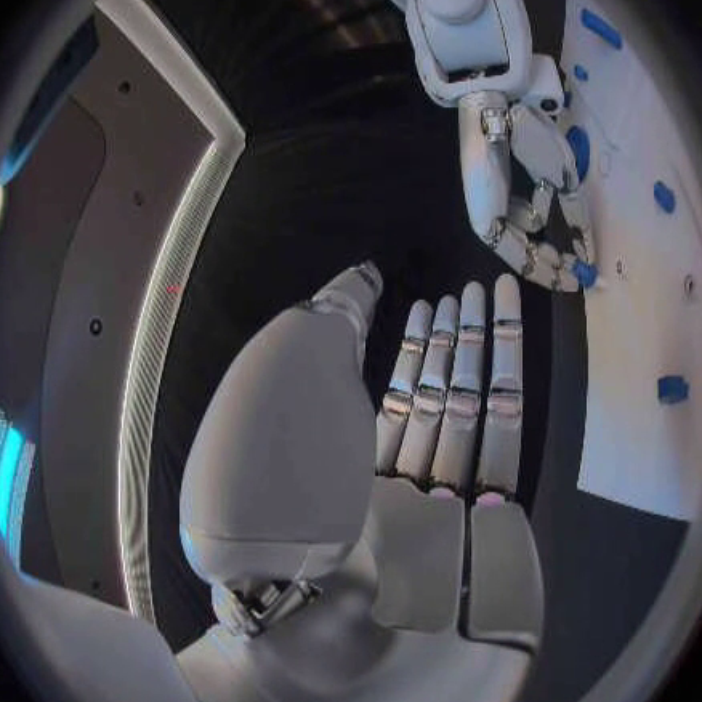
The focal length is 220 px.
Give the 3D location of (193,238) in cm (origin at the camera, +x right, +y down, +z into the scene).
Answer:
(-95.0, -54.3, 103.7)

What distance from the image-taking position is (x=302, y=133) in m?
1.01

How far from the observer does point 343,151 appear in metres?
0.81

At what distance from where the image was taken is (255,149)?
3.949 ft

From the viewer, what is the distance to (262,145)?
1188 millimetres

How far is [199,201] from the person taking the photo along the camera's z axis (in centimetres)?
106.8

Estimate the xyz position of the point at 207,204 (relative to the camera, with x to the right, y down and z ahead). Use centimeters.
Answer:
(-93.1, -76.2, 110.7)

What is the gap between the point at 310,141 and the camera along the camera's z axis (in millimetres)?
943

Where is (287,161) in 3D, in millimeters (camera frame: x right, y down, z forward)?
(-337, -811, 963)

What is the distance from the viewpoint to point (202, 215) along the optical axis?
108.5 centimetres

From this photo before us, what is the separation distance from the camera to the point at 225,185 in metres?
1.19

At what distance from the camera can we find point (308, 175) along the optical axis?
2.777 ft
